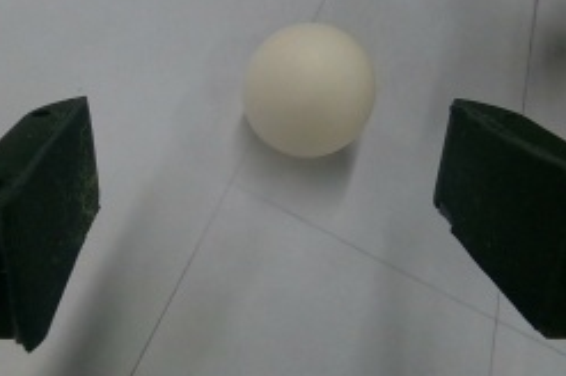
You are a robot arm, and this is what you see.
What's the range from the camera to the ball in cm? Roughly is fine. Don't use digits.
thirteen centimetres

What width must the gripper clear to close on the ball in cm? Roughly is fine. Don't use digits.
four centimetres

